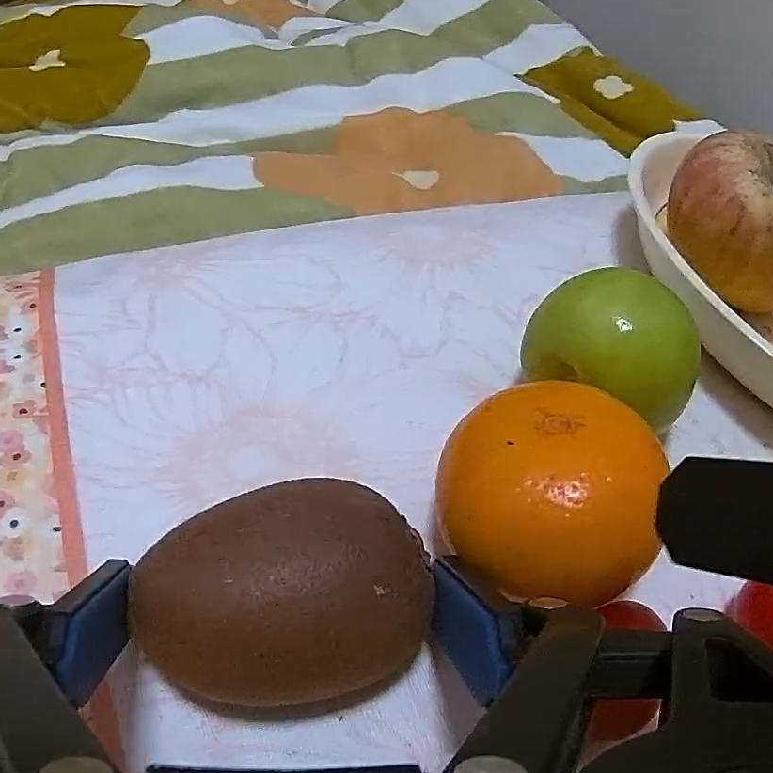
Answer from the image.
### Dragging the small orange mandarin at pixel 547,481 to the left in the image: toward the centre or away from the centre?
toward the centre

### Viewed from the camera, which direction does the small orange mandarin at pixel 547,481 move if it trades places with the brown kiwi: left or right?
left

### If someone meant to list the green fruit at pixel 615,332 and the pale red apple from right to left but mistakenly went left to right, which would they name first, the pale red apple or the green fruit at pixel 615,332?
the green fruit

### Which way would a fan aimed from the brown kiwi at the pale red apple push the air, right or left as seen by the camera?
right

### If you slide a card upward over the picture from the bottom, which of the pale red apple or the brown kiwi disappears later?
the pale red apple

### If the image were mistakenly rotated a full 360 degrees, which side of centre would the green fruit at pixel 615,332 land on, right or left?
right

